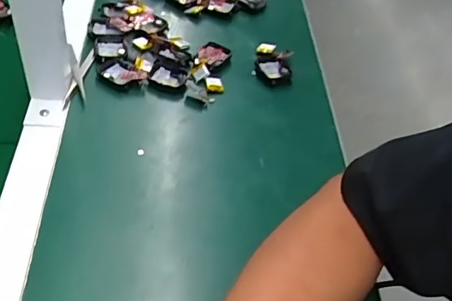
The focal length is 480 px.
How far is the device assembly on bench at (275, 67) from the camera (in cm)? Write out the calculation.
Edges: (271, 43), (271, 86)
Physical span ~ 5.3 cm
Span in the image = 86 - 43 = 43 px
Distance from the camera = focal length * physical span / span in the image = 480 * 5.3 / 43 = 59.2 cm
